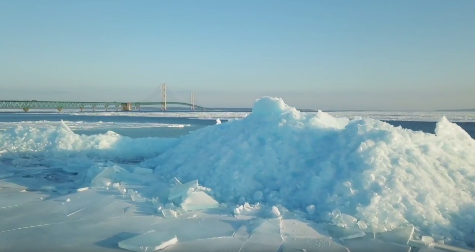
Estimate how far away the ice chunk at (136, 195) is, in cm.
517.6
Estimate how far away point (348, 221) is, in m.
4.23
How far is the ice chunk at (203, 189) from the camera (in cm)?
539.8
